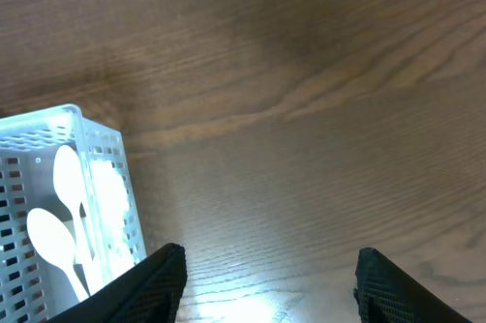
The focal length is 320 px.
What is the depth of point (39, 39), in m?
0.33
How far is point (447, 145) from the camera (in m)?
0.33
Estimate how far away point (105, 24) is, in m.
0.33
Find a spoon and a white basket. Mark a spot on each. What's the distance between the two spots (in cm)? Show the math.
Spoon: pixel (49, 234), depth ≈ 30.4 cm
White basket: pixel (16, 290), depth ≈ 28.8 cm
Difference in the image plane ≈ 5.2 cm
Depth difference = 30.4 − 28.8 = 1.6 cm
Total distance = √(difference in the image plane² + depth difference²) = √(5.2² + 1.6²) = 5.4 cm
